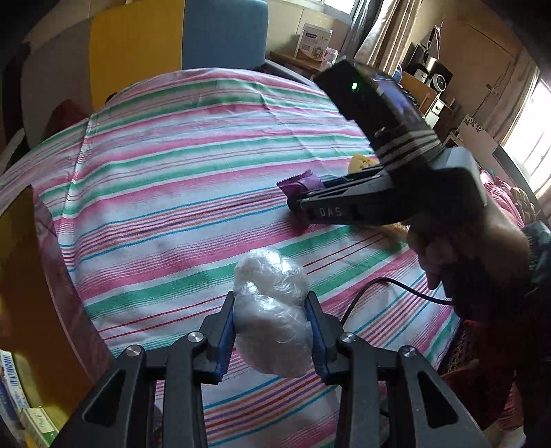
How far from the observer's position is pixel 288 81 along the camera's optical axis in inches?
16.49

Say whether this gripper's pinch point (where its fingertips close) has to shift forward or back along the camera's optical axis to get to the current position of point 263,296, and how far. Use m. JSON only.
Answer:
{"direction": "back", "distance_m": 0.030}

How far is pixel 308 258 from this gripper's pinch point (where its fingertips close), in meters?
0.081

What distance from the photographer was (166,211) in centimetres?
19.4

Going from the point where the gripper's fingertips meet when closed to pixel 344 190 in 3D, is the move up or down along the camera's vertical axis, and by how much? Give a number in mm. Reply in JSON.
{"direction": "up", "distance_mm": 68}

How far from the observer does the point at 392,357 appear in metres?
0.062

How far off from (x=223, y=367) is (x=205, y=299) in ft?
0.313

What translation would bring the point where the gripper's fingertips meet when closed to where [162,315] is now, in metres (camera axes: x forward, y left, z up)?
(0.010, 0.084, -0.023)

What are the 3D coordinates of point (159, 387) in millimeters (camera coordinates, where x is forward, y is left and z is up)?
(107, 78, -103)

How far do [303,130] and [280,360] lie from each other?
364 millimetres

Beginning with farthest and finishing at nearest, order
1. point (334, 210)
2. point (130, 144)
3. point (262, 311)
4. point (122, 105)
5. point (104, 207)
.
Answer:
point (122, 105) → point (130, 144) → point (104, 207) → point (334, 210) → point (262, 311)

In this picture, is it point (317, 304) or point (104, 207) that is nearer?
point (317, 304)

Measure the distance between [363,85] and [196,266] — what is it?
17.9cm

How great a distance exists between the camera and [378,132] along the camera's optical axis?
0.313ft

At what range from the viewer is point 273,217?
8.67 inches

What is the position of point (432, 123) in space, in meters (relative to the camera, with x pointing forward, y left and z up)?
(1.486, -1.723, 1.247)

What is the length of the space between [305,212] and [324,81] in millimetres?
93

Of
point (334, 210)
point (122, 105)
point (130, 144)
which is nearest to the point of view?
point (334, 210)

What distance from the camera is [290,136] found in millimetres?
322

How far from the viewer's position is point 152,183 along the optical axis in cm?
20.9

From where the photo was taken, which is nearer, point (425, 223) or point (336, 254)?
point (425, 223)

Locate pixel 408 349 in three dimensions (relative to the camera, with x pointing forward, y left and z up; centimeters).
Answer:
(6.0, -5.3, -4.1)

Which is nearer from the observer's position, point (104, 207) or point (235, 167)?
point (104, 207)

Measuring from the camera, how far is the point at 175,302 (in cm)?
15.0

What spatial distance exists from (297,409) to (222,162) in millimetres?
275

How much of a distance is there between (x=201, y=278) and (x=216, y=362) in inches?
4.28

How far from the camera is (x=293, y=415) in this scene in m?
0.118
